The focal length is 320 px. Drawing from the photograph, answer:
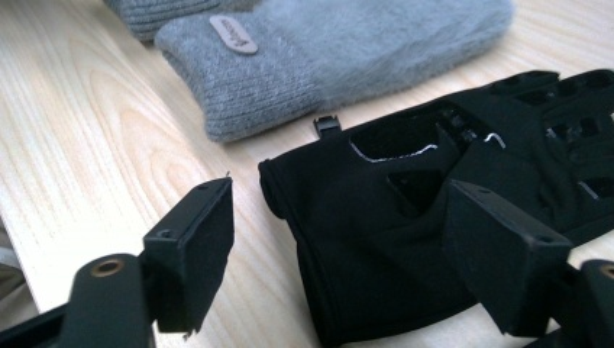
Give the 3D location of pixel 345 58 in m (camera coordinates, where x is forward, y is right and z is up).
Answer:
(0.167, 0.021, 0.061)

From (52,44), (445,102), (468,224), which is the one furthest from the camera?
(52,44)

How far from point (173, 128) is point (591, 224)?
209 mm

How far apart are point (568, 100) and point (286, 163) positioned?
0.160 m

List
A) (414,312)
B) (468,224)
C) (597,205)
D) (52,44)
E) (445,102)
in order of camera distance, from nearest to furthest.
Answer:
(468,224) < (414,312) < (597,205) < (445,102) < (52,44)

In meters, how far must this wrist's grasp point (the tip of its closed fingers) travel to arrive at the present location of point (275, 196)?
0.032

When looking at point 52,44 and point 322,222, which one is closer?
point 322,222

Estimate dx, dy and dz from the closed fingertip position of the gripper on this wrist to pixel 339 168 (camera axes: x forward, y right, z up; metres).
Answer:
(0.034, 0.006, 0.009)

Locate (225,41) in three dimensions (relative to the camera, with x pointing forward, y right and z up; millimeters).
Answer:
(160, -42, 68)

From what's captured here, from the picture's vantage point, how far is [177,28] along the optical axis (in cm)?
16.3

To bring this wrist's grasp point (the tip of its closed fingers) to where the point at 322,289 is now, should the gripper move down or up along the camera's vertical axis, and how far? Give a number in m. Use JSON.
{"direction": "down", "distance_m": 0.035}

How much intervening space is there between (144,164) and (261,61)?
0.258ft

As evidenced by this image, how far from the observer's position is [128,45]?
20.9 cm

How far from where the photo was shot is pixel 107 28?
21.9cm

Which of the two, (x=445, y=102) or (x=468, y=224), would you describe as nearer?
(x=468, y=224)

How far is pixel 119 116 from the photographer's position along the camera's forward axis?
0.175 m

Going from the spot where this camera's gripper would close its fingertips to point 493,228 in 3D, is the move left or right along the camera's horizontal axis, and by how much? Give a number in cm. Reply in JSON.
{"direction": "right", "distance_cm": 3.4}

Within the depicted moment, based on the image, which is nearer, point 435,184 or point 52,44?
point 435,184

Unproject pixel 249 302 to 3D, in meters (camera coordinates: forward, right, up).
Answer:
(0.125, -0.023, -0.051)

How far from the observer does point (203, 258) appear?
2.87 inches

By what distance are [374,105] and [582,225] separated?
0.376 ft

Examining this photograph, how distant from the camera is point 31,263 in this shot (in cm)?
13.1

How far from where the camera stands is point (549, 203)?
14.1 cm

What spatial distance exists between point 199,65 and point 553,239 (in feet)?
0.498

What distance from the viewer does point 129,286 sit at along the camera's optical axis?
5.5 centimetres

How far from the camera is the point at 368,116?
181mm

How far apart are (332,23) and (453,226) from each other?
13.7cm
